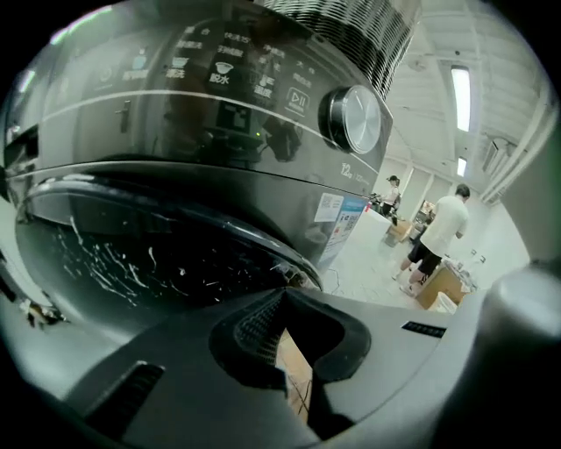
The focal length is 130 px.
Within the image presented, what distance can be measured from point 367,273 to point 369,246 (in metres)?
0.84

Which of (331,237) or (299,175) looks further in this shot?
(331,237)

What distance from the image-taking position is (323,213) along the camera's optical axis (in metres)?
0.14

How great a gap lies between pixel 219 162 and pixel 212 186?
0.02 meters

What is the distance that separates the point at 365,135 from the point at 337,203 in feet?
0.25

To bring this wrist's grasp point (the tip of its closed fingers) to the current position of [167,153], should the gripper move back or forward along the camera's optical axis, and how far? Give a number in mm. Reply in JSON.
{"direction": "back", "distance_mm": 48}

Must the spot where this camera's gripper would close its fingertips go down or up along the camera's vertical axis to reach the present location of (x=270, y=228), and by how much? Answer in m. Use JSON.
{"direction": "up", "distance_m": 0.049}

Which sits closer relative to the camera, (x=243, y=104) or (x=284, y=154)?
(x=243, y=104)

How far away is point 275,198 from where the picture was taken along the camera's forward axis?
0.11 metres

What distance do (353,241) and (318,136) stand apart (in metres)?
2.50

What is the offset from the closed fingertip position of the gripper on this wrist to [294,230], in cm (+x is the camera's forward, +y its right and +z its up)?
(2.7, 0.5, 4.6)

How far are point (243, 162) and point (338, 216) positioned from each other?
0.421 feet

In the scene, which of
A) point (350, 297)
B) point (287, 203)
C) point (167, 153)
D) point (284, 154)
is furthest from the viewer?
point (350, 297)

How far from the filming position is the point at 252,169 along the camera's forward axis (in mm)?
90

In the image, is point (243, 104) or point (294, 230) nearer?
point (243, 104)

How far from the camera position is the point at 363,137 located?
0.10 metres

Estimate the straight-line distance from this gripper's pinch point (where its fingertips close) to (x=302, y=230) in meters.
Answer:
0.06

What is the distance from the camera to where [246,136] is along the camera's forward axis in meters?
0.08

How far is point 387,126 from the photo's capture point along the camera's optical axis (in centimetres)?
13.1

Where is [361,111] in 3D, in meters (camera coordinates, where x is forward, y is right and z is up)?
(0.083, 0.069, 0.096)

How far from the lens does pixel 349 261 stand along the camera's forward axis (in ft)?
5.54

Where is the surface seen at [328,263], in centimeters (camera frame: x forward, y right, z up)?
(22.0, 8.2, -7.1)

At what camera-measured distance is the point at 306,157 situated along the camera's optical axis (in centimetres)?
10.2

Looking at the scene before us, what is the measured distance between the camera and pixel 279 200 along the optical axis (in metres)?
0.11

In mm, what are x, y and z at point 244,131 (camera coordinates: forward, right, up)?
(75, -24, 60)

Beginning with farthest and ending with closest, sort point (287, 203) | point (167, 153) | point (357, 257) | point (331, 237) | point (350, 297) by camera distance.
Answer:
point (357, 257) → point (350, 297) → point (331, 237) → point (287, 203) → point (167, 153)

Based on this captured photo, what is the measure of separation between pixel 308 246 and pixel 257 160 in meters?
0.12
